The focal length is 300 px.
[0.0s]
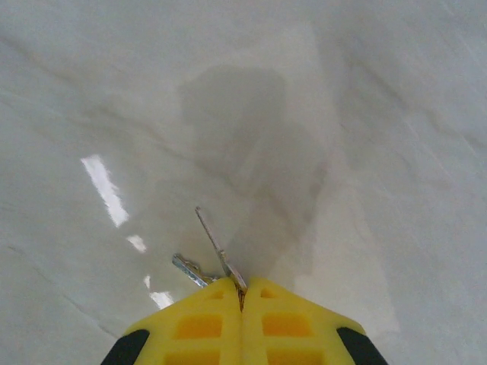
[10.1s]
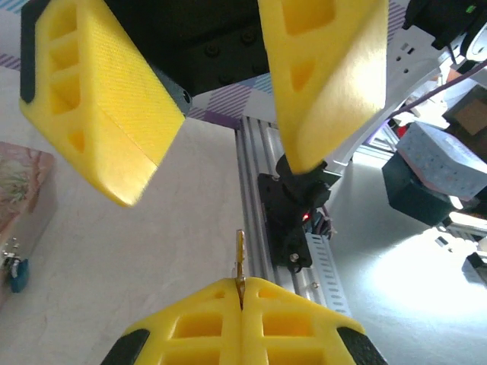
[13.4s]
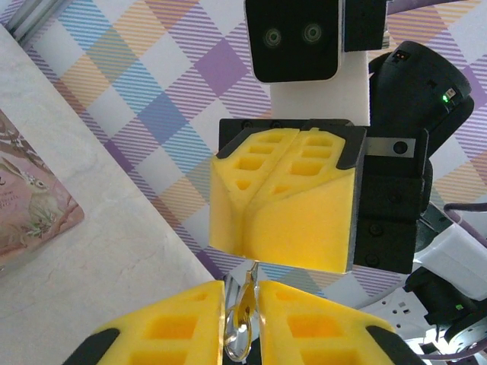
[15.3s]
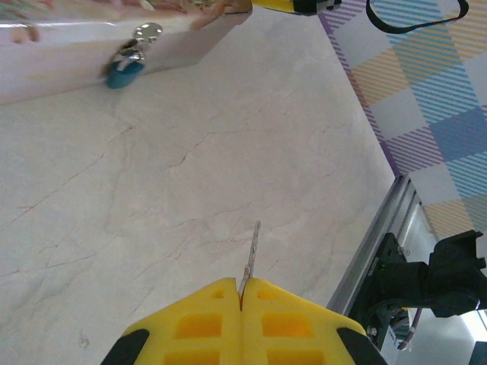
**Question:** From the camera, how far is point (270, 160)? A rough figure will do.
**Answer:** 36 centimeters

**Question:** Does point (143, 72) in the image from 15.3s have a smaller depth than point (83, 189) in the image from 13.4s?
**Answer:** yes

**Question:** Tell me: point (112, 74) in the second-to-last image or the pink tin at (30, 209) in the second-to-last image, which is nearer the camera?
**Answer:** the pink tin at (30, 209) in the second-to-last image

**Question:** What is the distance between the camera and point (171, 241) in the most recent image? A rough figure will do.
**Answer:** 25 centimeters

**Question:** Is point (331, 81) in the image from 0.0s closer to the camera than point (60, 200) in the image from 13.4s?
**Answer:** yes

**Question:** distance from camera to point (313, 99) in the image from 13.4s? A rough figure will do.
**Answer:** 15 centimeters

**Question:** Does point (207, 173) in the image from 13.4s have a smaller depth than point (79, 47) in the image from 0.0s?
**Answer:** no

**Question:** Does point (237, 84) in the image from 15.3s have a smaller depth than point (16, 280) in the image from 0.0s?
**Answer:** no

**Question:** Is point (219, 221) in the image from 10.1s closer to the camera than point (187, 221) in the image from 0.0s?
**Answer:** no

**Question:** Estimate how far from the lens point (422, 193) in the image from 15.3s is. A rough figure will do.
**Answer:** 67 centimeters

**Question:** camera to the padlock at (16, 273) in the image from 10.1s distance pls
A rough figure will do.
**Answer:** 29 centimeters

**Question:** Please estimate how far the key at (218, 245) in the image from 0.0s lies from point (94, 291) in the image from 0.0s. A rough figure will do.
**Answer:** 4 centimeters

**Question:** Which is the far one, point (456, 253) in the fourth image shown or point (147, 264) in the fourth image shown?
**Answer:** point (456, 253) in the fourth image shown

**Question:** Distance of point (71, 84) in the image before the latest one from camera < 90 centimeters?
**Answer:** yes

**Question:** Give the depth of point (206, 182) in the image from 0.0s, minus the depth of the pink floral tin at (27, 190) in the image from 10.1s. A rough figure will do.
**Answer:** -21 centimeters

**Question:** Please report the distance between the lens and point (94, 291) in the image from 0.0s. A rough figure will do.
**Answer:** 10 centimeters

